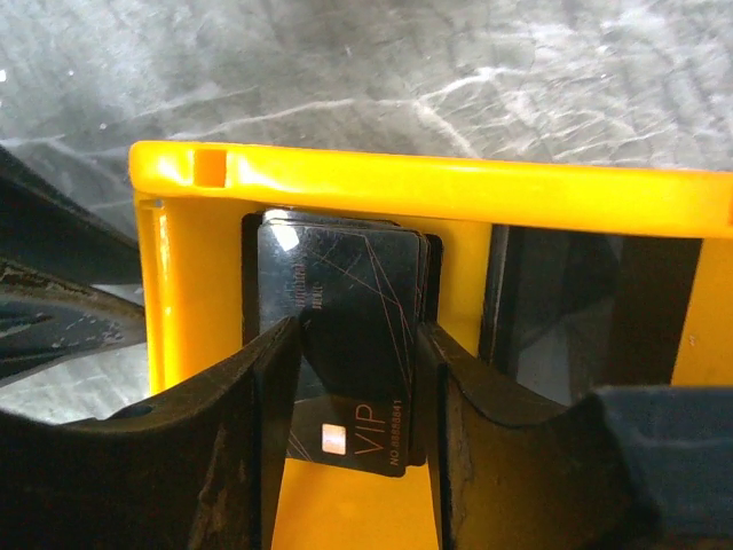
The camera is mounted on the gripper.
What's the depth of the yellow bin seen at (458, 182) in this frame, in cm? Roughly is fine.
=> Looks like 9 cm.
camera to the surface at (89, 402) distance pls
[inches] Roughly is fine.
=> Somewhere near 8 in.
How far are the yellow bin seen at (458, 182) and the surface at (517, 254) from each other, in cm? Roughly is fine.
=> Roughly 6 cm in a straight line.
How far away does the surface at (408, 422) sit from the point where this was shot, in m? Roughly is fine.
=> It's roughly 0.15 m from the lens.
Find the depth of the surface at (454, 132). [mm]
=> Its depth is about 147 mm.
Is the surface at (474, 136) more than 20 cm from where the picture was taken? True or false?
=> False
